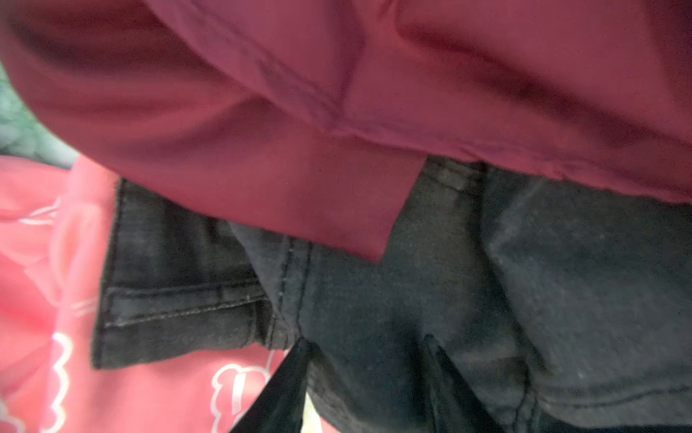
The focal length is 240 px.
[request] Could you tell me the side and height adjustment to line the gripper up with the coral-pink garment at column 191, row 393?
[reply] 78 mm left, 31 mm down.
